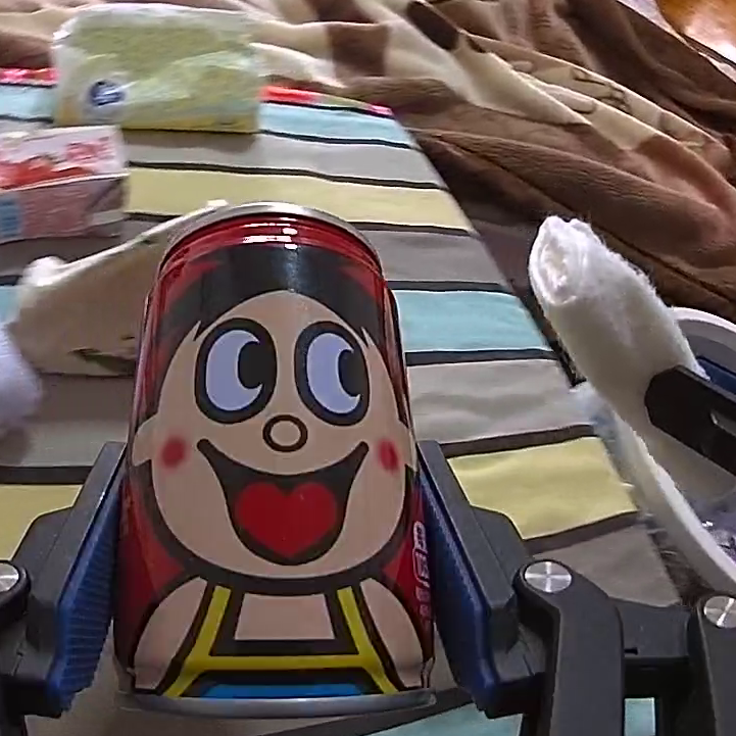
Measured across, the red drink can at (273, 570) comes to 4.7 cm.
